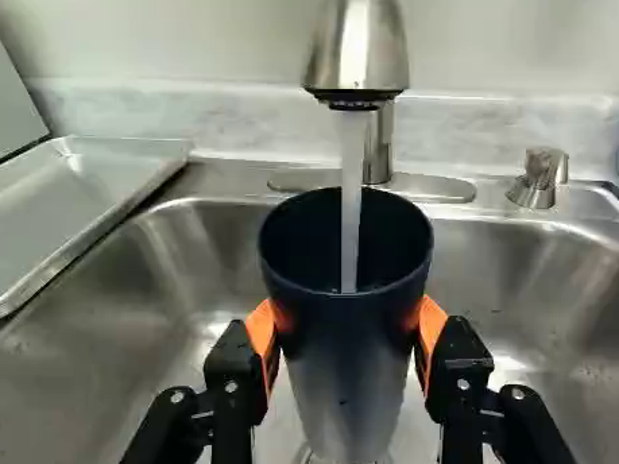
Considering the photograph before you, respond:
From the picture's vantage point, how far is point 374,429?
0.17m

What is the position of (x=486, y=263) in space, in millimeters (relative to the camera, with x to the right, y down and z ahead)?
(211, 38, 362)

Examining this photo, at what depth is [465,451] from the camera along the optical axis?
0.301 feet

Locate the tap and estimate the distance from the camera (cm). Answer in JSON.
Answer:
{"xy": [359, 39], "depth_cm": 13.8}

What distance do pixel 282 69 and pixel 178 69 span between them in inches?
5.97

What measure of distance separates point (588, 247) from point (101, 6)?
0.66 m

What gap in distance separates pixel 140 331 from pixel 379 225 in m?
0.35

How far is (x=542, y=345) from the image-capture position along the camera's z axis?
1.192 feet

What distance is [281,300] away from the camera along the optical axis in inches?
4.97

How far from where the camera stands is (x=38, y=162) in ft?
1.63

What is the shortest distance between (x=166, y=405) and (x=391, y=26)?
0.585 feet

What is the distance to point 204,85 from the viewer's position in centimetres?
47.7

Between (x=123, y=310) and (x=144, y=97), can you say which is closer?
(x=123, y=310)

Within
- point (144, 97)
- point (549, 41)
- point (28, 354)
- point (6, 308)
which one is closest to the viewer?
point (6, 308)

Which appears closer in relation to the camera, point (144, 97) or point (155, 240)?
point (155, 240)

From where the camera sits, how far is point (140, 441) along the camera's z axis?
106 mm

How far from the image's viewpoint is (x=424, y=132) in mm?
427

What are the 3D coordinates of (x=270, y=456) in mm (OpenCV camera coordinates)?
(-45, 258, 362)

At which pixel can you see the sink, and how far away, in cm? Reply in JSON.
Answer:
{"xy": [548, 364], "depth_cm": 35.9}
